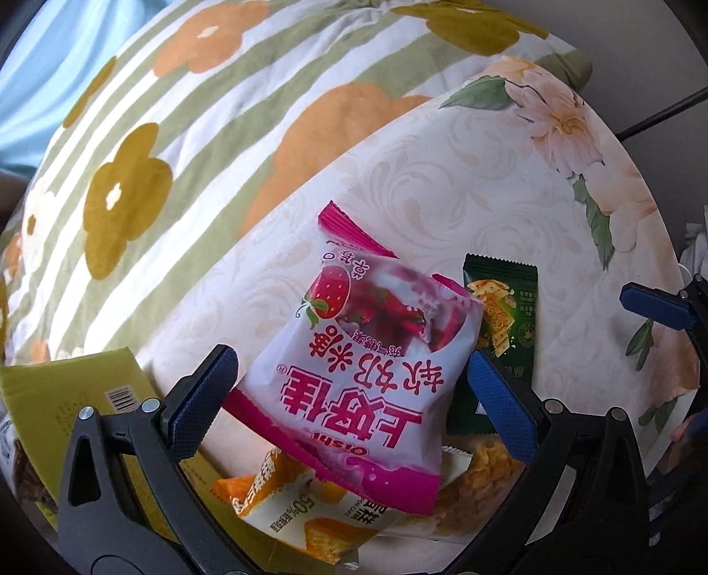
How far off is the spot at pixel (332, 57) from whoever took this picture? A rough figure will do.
13 in

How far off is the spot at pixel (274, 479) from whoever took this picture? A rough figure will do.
4 in

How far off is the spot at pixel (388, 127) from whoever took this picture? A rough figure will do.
6 in

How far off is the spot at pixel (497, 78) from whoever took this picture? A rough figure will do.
6 in

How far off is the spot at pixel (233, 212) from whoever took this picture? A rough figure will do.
12 in

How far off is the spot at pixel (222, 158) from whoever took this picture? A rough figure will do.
14 in

